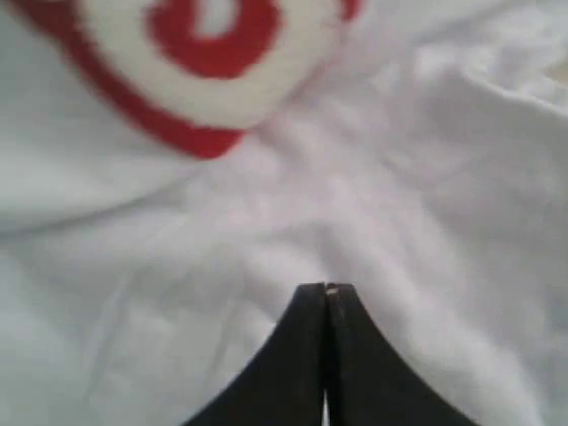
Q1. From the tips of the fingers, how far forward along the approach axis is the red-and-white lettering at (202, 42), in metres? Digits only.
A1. 0.086

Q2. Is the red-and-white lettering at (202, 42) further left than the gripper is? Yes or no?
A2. Yes.

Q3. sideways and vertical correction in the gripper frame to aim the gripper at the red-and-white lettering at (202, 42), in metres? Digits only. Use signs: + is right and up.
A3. -0.045, 0.058

